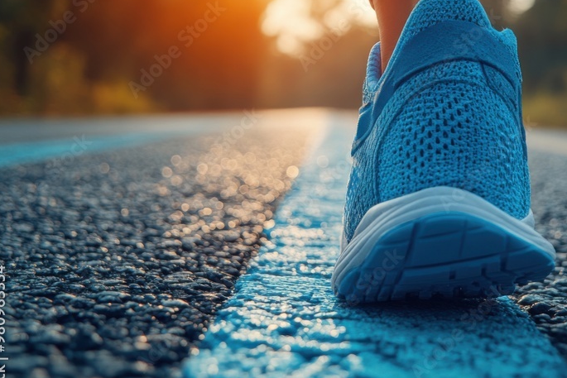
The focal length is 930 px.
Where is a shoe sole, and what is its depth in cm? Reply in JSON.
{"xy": [439, 250], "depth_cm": 36.0}
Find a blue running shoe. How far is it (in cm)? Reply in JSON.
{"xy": [441, 166], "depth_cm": 38.6}
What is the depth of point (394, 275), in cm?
36.9
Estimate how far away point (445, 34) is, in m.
0.41
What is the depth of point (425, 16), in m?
0.41
